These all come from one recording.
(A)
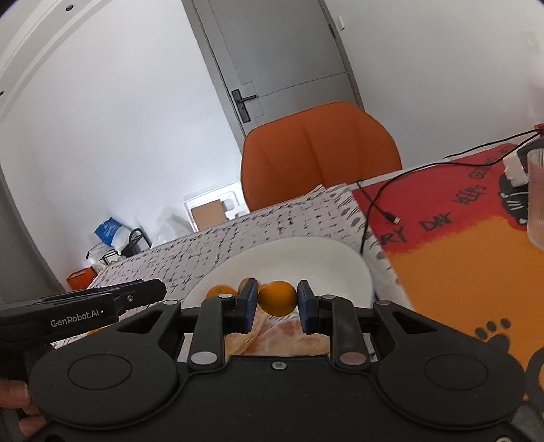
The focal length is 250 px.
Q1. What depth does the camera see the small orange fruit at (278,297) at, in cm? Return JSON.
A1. {"value_cm": 12.3}

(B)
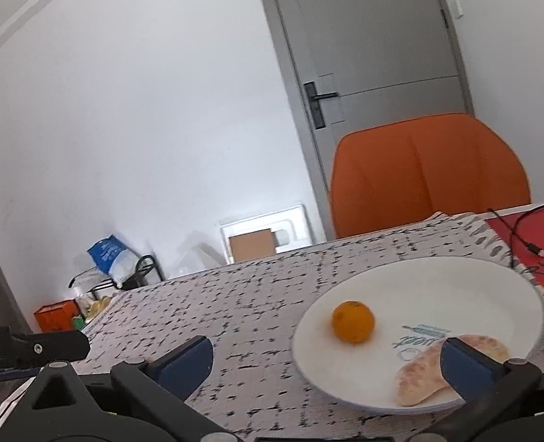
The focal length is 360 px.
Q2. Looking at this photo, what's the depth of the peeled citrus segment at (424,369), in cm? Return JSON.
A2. {"value_cm": 21.8}

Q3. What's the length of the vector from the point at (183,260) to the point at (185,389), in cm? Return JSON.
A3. {"value_cm": 174.8}

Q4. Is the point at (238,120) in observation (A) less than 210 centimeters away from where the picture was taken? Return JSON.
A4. {"value": true}

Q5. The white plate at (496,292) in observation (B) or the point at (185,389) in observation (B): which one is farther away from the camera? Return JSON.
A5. {"value": "white plate at (496,292) in observation (B)"}

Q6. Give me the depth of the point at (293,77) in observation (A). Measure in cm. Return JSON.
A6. {"value_cm": 144.2}

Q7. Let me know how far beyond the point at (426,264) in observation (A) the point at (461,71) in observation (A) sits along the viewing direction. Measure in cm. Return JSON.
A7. {"value_cm": 26.1}

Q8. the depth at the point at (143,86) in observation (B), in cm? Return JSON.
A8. {"value_cm": 179.9}

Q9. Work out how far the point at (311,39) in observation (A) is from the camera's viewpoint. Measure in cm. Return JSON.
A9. {"value_cm": 132.3}

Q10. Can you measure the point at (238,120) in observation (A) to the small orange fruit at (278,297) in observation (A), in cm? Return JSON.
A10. {"value_cm": 162.8}

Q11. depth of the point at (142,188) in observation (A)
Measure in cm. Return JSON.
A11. {"value_cm": 174.8}

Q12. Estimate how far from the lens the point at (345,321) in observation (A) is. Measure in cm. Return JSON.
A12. {"value_cm": 7.8}

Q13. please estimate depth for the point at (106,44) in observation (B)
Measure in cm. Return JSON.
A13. {"value_cm": 176.2}

